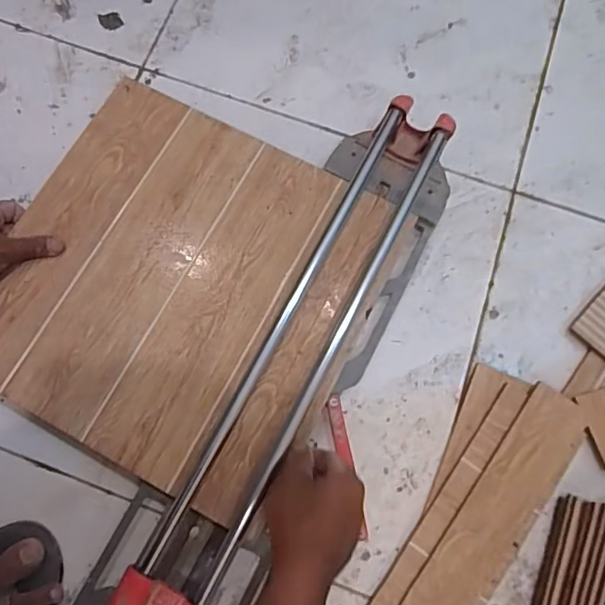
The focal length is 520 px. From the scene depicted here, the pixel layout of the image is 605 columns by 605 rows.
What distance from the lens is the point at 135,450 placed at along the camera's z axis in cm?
50.3

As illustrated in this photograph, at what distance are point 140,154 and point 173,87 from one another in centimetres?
12.3

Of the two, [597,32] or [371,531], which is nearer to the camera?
[371,531]

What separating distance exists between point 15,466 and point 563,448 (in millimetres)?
569

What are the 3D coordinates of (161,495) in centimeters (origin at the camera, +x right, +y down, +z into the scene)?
(-14.8, 19.9, 51.5)

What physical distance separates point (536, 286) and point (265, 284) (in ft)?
1.057

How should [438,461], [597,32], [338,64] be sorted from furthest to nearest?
[597,32]
[338,64]
[438,461]

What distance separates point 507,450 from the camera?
565 millimetres

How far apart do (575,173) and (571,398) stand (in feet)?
0.957

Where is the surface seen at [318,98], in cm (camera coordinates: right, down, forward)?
(1.3, -26.4, 69.3)

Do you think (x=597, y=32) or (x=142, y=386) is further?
(x=597, y=32)

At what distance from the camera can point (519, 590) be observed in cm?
55.2

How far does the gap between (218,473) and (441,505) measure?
229 millimetres

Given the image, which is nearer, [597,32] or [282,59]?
[282,59]

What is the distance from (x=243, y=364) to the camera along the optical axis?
21.40 inches

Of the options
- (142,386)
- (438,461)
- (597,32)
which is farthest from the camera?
(597,32)

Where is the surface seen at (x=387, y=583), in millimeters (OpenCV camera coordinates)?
(79, 278, 523)

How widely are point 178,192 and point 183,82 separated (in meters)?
0.176

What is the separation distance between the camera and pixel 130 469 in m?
0.500

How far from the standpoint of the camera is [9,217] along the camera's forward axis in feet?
1.820

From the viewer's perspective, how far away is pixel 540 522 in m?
0.568

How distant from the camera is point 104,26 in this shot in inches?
26.75

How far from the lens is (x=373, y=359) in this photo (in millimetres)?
591
